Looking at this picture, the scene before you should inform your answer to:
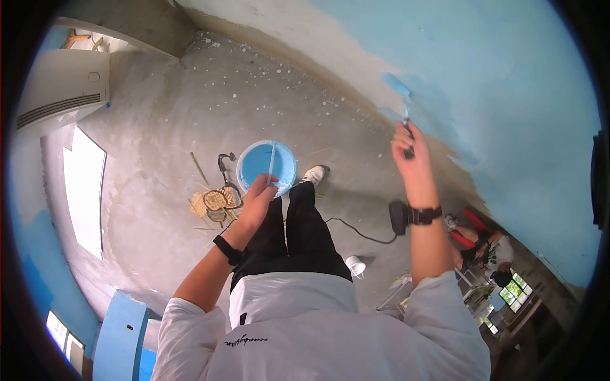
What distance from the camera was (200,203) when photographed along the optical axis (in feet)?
3.747

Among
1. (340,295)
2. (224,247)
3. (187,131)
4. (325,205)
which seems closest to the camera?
(224,247)

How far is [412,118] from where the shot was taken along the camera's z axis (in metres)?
0.706

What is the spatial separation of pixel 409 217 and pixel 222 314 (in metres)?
0.419

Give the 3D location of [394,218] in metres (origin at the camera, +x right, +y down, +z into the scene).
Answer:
(0.169, 0.073, 0.351)

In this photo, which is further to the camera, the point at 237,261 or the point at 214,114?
the point at 214,114

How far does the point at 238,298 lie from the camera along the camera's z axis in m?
0.452

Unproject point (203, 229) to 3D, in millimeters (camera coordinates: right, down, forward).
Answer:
(-735, 345, 1218)

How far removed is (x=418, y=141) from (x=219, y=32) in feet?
3.623

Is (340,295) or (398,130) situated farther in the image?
(340,295)

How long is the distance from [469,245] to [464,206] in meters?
0.508

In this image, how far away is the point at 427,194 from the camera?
1.081 feet

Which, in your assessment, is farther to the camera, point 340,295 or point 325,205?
point 325,205

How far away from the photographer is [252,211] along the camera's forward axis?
15.11 inches

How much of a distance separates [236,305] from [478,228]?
245.2cm

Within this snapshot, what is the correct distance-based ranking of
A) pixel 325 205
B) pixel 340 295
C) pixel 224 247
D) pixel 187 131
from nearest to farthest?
pixel 224 247 < pixel 340 295 < pixel 187 131 < pixel 325 205

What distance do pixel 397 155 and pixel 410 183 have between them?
0.063 m

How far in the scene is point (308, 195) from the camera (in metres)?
1.070

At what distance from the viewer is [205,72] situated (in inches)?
33.55

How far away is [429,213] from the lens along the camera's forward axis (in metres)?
0.321

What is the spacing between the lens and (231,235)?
0.362 meters

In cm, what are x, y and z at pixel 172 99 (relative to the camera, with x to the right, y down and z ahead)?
(-77.3, -46.8, 85.1)

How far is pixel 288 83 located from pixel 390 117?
58.2 cm
